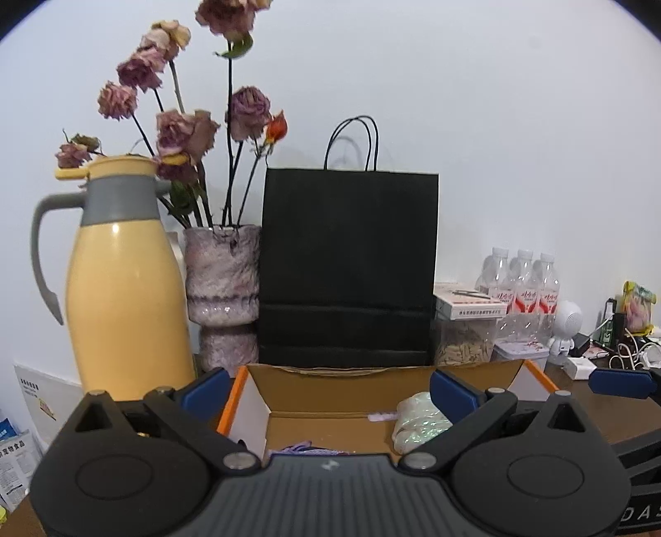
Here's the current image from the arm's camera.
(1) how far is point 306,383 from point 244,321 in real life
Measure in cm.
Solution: 18.0 cm
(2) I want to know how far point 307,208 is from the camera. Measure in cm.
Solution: 41.9 cm
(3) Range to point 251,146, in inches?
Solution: 17.2 in
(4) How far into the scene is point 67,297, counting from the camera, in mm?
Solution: 217 mm
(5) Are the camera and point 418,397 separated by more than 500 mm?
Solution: no
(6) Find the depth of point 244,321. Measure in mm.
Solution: 449 mm
